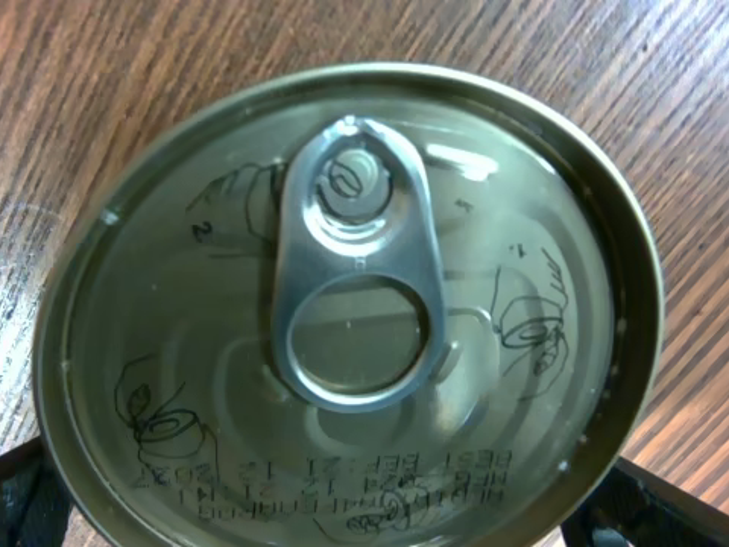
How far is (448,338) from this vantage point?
71 mm

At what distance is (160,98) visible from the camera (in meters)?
0.074

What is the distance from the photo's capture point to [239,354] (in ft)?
0.220

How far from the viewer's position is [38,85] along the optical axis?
0.069m

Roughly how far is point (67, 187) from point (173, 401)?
0.130ft

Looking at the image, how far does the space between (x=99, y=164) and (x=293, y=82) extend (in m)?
0.037

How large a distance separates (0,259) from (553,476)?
0.097 metres

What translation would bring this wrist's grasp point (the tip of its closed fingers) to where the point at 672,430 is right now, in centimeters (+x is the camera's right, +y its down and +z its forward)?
(8.1, 0.2, 2.8)

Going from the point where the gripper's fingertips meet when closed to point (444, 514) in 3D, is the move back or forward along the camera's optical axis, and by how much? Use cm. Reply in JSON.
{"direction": "back", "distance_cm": 1.7}

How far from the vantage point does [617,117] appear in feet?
0.297

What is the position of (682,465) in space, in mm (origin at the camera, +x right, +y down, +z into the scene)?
(77, 47, 127)

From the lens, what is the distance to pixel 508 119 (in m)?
0.067

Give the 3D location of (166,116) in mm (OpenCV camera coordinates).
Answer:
(-31, -25, 75)

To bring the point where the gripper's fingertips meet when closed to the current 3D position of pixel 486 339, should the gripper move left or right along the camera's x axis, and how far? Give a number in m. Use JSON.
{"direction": "right", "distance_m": 0.027}

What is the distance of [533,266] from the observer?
7.1cm

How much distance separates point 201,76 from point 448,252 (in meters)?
0.046

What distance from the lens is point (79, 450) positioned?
0.214 ft

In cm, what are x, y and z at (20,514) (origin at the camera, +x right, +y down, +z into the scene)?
(-5.5, 3.8, 7.3)

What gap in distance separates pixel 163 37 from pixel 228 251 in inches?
1.40

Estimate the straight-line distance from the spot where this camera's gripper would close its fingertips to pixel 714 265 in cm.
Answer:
8.9

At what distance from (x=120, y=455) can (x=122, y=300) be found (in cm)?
2.3

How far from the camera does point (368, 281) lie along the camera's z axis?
67mm
